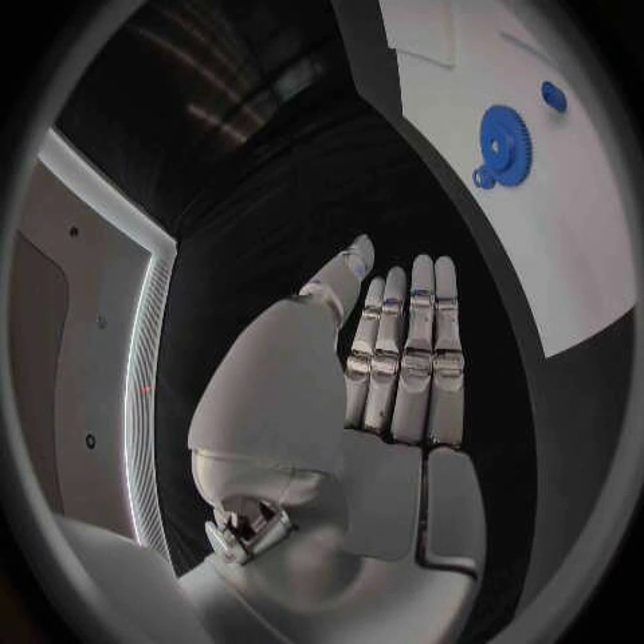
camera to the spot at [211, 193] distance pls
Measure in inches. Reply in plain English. Around 41.7 inches.
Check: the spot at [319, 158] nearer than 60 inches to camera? yes
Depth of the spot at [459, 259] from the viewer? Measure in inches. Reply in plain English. 18.2 inches from the camera.
